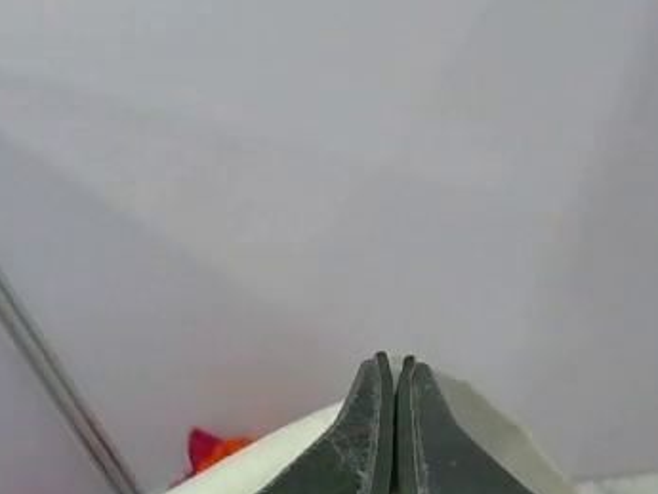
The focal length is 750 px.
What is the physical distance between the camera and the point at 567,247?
84.5 cm

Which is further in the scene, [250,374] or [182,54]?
[250,374]

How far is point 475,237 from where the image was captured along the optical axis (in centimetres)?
87.9

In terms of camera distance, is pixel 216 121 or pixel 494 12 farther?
pixel 216 121

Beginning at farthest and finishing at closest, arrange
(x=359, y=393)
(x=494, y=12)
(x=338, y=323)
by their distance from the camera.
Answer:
(x=338, y=323), (x=494, y=12), (x=359, y=393)

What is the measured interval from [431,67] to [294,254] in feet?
1.002

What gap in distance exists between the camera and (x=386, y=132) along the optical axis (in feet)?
2.822

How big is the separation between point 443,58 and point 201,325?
51.8cm

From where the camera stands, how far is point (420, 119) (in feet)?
2.752

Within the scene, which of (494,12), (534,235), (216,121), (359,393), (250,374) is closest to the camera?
(359,393)

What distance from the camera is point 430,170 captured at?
0.863m

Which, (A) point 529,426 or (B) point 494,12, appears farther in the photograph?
(A) point 529,426

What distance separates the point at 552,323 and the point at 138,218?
56.2 centimetres

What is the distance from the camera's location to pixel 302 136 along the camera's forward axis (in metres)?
0.899

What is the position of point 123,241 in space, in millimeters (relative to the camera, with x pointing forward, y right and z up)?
(1060, -280, 7)

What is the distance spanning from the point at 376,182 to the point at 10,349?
0.660 meters

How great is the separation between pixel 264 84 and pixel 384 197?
191mm

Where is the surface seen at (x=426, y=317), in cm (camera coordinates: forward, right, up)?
(95.1, 12.6, -9.1)

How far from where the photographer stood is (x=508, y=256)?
87.5 centimetres

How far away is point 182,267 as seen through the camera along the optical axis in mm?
1046

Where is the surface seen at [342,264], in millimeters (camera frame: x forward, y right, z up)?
(958, 19, -22)

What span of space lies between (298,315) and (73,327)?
1.234 feet

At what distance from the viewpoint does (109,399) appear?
121.2 centimetres
